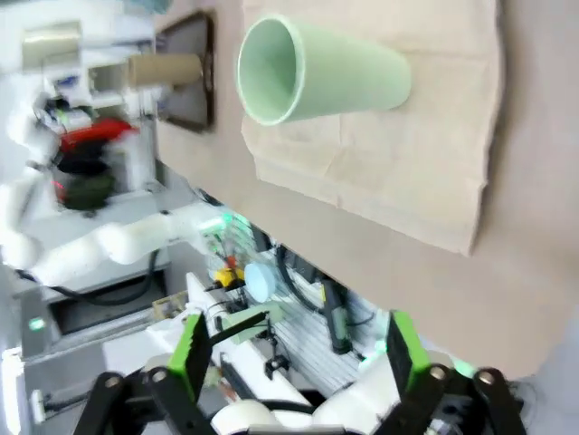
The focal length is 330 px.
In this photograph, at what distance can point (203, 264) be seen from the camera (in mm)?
3485

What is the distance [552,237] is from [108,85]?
4.32 meters

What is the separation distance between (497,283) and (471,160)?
0.13 metres

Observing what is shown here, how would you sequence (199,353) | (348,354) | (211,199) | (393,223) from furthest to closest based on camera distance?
(211,199)
(348,354)
(393,223)
(199,353)

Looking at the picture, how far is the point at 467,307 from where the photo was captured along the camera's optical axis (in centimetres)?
32.5

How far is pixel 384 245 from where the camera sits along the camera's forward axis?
40.2cm

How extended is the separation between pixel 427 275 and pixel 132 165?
4.36 metres

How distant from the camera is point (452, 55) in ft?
0.83

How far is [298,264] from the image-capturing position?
0.79 meters

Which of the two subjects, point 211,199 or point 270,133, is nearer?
point 270,133

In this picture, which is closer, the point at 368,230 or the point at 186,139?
the point at 368,230

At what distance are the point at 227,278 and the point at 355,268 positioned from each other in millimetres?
651

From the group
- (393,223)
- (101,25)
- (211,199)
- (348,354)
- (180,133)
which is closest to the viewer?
(393,223)

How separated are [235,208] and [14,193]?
0.73 meters

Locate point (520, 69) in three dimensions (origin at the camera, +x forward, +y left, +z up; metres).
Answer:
(0.213, -0.197, 0.136)

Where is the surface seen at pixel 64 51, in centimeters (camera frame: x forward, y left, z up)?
(280.0, 269.6, 205.4)

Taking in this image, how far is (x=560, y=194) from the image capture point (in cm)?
21.8

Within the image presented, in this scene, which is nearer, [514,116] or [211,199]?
[514,116]

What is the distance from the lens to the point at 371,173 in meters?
0.36

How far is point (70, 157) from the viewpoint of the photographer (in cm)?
316.4

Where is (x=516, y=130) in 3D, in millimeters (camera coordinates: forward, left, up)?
(237, -198, 85)

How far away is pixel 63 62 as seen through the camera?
9.355 ft

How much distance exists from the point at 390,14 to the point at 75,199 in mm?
4056
